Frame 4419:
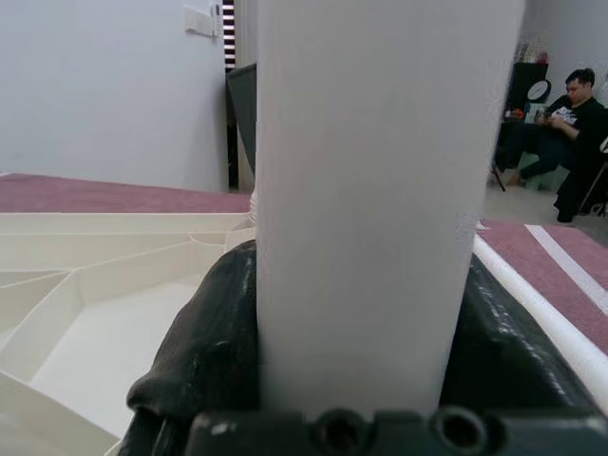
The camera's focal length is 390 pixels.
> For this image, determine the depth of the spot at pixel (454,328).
6.1cm.
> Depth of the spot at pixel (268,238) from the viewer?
5.9cm.
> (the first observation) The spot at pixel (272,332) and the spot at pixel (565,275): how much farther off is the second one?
31.7cm.
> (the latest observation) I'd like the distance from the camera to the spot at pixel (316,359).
6.0cm.
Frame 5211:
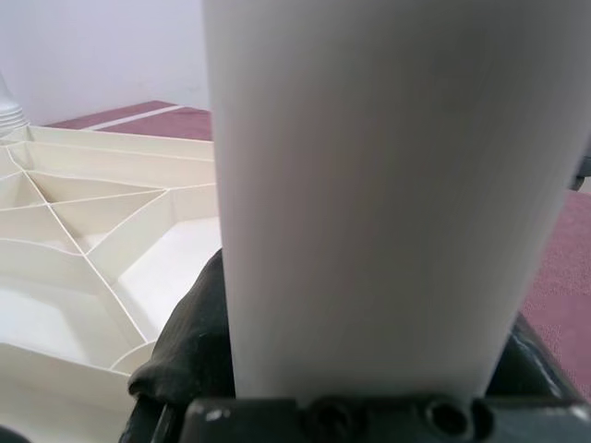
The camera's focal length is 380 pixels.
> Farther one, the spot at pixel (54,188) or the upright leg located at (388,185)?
The spot at pixel (54,188).
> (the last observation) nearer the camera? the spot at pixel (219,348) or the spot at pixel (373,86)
The spot at pixel (373,86).
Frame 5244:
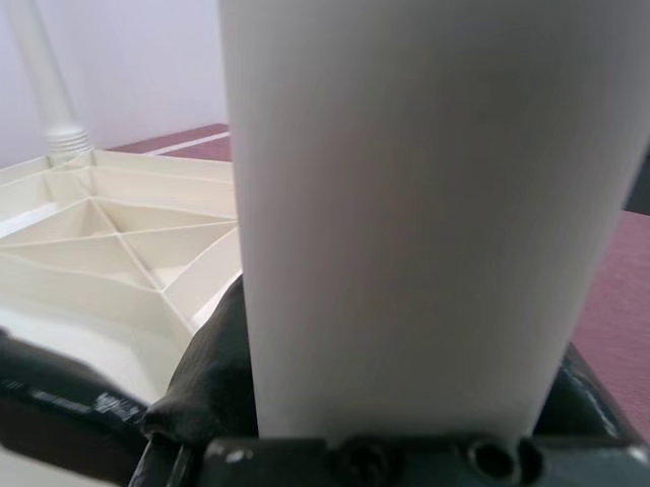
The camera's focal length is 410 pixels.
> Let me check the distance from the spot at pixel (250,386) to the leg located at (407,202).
4.2cm.
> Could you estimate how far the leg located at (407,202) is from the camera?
5.0cm.
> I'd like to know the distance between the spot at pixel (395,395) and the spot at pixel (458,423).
1.1cm.
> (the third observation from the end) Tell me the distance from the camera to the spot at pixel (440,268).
5.7cm.
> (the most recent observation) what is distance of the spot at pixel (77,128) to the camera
46.9cm.
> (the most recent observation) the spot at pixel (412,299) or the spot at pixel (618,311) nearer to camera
The spot at pixel (412,299).
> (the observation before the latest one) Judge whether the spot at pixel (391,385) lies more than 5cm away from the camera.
Yes.
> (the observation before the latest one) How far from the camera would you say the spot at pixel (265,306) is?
6.4cm.
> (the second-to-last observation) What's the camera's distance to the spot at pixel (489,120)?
4.7cm.
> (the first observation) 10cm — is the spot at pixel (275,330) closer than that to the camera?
Yes.
